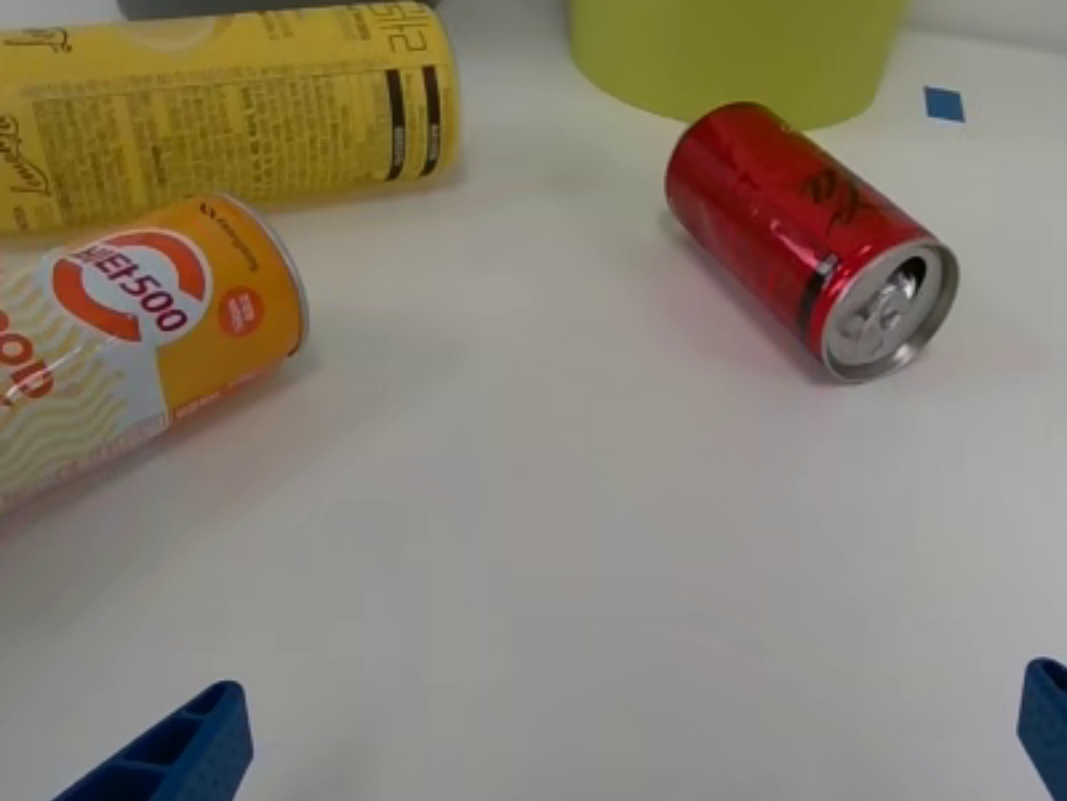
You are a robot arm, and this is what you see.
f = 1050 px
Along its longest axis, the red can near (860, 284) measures 10.9 cm.
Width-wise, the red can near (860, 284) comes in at 4.9 cm.
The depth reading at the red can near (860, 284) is 31.0 cm.
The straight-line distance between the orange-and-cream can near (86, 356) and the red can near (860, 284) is 20.7 cm.
